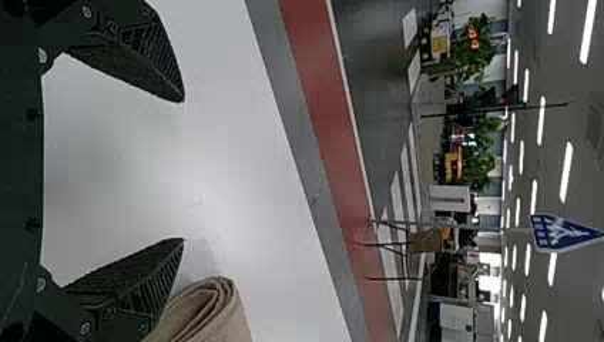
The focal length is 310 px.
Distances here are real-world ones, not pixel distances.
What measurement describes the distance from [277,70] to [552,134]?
693.0cm

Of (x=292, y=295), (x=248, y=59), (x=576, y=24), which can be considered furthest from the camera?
(x=576, y=24)

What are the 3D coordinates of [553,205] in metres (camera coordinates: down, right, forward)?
(0.750, 5.204, 6.323)

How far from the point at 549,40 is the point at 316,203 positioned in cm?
736.8

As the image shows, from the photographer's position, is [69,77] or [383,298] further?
[383,298]

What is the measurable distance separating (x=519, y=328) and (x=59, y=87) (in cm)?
1014.0

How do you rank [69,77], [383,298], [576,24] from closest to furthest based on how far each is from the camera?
[69,77] → [383,298] → [576,24]

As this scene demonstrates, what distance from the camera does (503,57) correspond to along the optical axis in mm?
10413

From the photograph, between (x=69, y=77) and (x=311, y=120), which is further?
(x=311, y=120)

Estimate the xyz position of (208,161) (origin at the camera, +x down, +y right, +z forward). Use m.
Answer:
(-0.008, -0.091, 0.302)

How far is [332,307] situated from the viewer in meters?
0.555

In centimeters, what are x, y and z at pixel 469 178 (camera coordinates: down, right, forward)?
(27.1, 497.7, 913.8)

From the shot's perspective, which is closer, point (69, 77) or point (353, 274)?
point (69, 77)

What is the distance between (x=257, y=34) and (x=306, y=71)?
1.987 ft

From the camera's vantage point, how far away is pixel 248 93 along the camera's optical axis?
357 millimetres

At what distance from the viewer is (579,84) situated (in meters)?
4.949

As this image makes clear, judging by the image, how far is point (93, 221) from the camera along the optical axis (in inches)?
8.15

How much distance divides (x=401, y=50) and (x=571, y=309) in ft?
17.185

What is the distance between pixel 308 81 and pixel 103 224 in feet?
7.092

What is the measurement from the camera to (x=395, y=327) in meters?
4.665

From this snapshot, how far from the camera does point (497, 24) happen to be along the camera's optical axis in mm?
10301

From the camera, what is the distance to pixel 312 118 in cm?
230.6

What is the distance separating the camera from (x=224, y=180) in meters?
0.321
